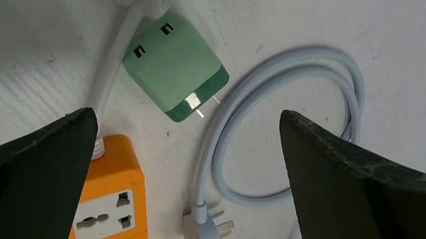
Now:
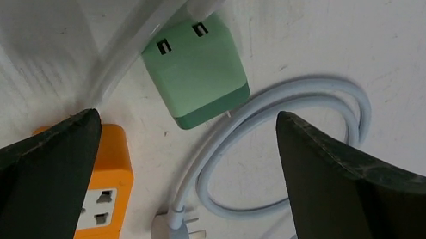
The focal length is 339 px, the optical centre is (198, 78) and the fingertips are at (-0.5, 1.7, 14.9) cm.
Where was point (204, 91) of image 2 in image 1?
[184, 82]
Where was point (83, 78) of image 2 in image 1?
[80, 97]
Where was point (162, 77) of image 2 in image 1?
[142, 78]
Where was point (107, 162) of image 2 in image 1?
[116, 167]
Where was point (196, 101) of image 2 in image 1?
[180, 92]
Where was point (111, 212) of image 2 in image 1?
[133, 214]
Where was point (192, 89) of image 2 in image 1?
[173, 82]
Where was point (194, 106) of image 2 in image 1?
[180, 97]
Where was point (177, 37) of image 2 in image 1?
[149, 40]
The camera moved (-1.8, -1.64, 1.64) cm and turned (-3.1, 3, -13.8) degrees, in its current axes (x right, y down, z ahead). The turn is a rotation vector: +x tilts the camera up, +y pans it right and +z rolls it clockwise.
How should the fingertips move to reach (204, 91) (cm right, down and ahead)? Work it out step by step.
In image 1: (184, 82)
Lens distortion: small
Corrected for the turn = (184, 82) rotated by (3.1, -3, 13.8) degrees = (168, 58)
Disparity in x = 168 - 204 = -36 px
Pixels from centre = 168 - 198 = -30 px
Depth = (focal length * move right - pixels from centre * move ahead) / disparity = (339 * (-1.8) - (-30) * 1.64) / (-36) = (-610.2 - (-49.2)) / (-36) = -561 / (-36) = 15.6 cm
Right of the camera = (x - centre x) * depth / focal length = (204 - 198) * 15.6 / 339 = 0.3 cm
Down from the camera = (y - centre y) * depth / focal length = (91 - 78) * 15.6 / 339 = 0.6 cm
Offset = (right, down, depth) - fingertips = (0.3, 0.6, 15.6) - (-0.5, 1.7, 14.9) = (0.8, -1.1, 0.7) cm
Between the fingers? maybe
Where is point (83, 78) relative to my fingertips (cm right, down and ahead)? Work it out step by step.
In image 1: (80, 97)
Lens distortion: small
Corrected for the turn = (80, 97) rotated by (3.1, -3, 13.8) degrees = (61, 48)
Disparity in y = 48 - 78 = -30 px
Pixels from centre = 48 - 78 = -30 px
Depth = (focal length * move down - pixels from centre * move ahead) / disparity = (339 * (-1.64) - (-30) * 1.64) / (-30) = (-555.96 - (-49.2)) / (-30) = -506.76 / (-30) = 16.9 cm
Right of the camera = (x - centre x) * depth / focal length = (83 - 198) * 16.9 / 339 = -5.7 cm
Down from the camera = (y - centre y) * depth / focal length = (78 - 78) * 16.9 / 339 = 0.0 cm
Offset = (right, down, depth) - fingertips = (-5.7, 0.0, 16.9) - (-0.5, 1.7, 14.9) = (-5.2, -1.7, 2.0) cm
Between the fingers? no
